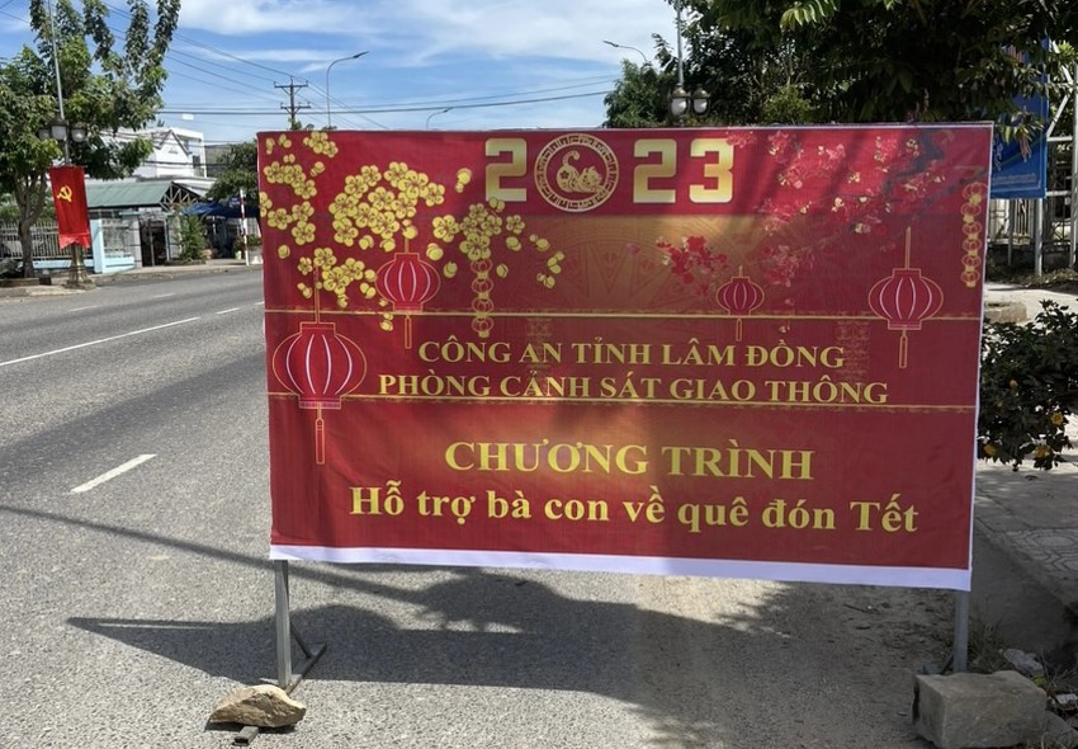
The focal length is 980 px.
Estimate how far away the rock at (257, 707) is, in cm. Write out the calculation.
Edge pixels: (217, 703), (306, 710)
Actual span ≈ 30.3 cm
Apparent span = sqrt((306 - 217)^2 + (710 - 703)^2) = 89 px
Depth = focal length * actual span / apparent span = 980 * 30.3 / 89 = 333.6 cm
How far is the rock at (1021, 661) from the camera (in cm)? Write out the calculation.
Edge pixels: (1002, 656), (1044, 668)
Actual span ≈ 16.0 cm
Apparent span = sqrt((1044 - 1002)^2 + (668 - 656)^2) = 44 px
Depth = focal length * actual span / apparent span = 980 * 16.0 / 44 = 356.4 cm
